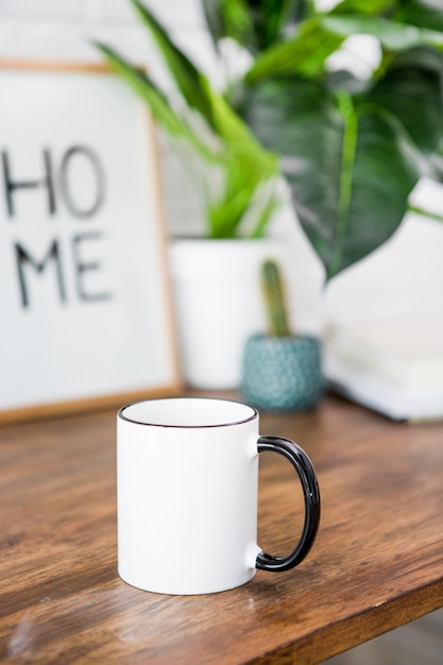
In this photo, of the white plant pot at 217,305 and the mug rim, the more distant one is the white plant pot.
The image puts the white ceramic mug at 198,495 at a depth of 735 mm.
The image puts the green leaf at 337,166 at a depth of 988 mm.
From the viewpoint of this photo, the teal ceramic pot at 282,373 is 1108 mm away.
Measured from the camera, the farther of the surface at 350,539 and the surface at 381,190 is the surface at 381,190.
The camera depth at the surface at 5,497 is 891 mm.
Seen from the camera, the surface at 371,129 lies at a depth of 1018 mm.
The white plant pot at 217,305 and the white ceramic mug at 198,495 are 455 mm apart.
